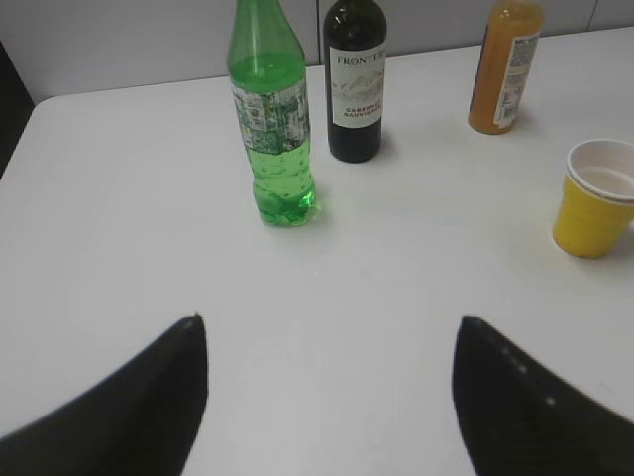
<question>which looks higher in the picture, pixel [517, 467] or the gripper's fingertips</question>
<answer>The gripper's fingertips.</answer>
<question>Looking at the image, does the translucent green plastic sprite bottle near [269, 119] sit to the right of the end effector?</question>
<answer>No.</answer>
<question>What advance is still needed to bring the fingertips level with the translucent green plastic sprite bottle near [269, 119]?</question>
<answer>12 inches.</answer>
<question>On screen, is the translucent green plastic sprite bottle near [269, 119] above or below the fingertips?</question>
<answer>Above.</answer>
